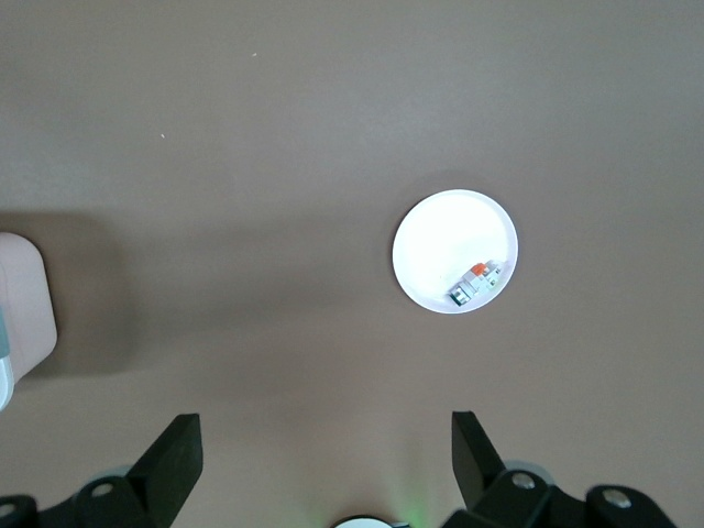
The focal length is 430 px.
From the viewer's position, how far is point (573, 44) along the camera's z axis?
578 millimetres

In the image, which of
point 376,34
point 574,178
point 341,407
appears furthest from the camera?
point 341,407

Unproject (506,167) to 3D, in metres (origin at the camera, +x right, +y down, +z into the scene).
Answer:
(0.220, -0.142, 0.613)

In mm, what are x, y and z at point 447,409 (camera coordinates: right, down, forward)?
(153, 238, 700)

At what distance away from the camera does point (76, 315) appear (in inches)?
25.20

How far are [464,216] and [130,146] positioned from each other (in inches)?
19.01

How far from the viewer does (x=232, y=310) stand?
64.8cm

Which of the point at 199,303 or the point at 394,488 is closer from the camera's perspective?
the point at 199,303

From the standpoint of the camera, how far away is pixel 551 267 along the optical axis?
65.0cm

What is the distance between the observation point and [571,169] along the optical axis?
617 millimetres

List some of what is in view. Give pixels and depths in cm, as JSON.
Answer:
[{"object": "box", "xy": [22, 308], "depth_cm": 55.0}, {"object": "white plate", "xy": [454, 251], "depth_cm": 63.3}]

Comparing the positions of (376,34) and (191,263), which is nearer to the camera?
(376,34)

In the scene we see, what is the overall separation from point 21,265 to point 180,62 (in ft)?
1.13

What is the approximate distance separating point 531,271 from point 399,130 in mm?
292

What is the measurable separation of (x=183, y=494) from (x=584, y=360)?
70.7cm

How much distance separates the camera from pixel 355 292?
2.125ft

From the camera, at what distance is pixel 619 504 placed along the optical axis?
3.63 inches

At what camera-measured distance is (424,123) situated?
0.59 m
